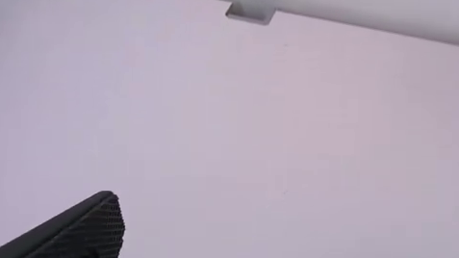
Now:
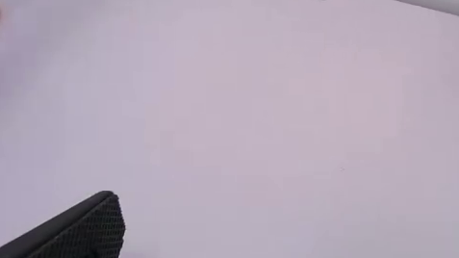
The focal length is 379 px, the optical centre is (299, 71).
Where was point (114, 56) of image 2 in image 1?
[53, 94]
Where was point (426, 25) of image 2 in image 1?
[364, 43]
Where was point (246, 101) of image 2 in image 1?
[190, 130]
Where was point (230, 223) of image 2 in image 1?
[174, 256]
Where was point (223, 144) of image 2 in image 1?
[167, 176]
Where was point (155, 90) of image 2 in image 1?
[97, 126]
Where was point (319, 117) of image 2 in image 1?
[263, 141]
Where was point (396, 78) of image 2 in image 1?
[336, 96]
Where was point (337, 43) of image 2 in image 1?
[279, 67]
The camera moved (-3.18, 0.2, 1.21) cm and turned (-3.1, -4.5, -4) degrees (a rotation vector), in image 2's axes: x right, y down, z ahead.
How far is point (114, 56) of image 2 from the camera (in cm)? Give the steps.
Same point in image 1: (53, 94)
Lens distortion: small
Corrected for the turn = (53, 94) rotated by (3.1, 4.5, 4) degrees = (93, 57)
Shift in x = 93 − 114 = -21 px
Pixels from centre = 93 − 299 = -206 px
Depth = (focal length × move right − pixels from centre × move ahead) ÷ shift = (379 × (-3.18) − (-206) × 1.21) ÷ (-21) = (-1205.22 − (-249.26)) ÷ (-21) = -955.96 ÷ (-21) = 45.5 cm
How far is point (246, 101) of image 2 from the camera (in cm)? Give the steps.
Same point in image 1: (190, 130)
Lens distortion: small
Corrected for the turn = (190, 130) rotated by (3.1, 4.5, 4) degrees = (219, 102)
Shift in x = 219 − 246 = -27 px
Pixels from centre = 219 − 299 = -80 px
Depth = (focal length × move right − pixels from centre × move ahead) ÷ shift = (379 × (-3.18) − (-80) × 1.21) ÷ (-27) = (-1205.22 − (-96.8)) ÷ (-27) = -1108.42 ÷ (-27) = 41.1 cm
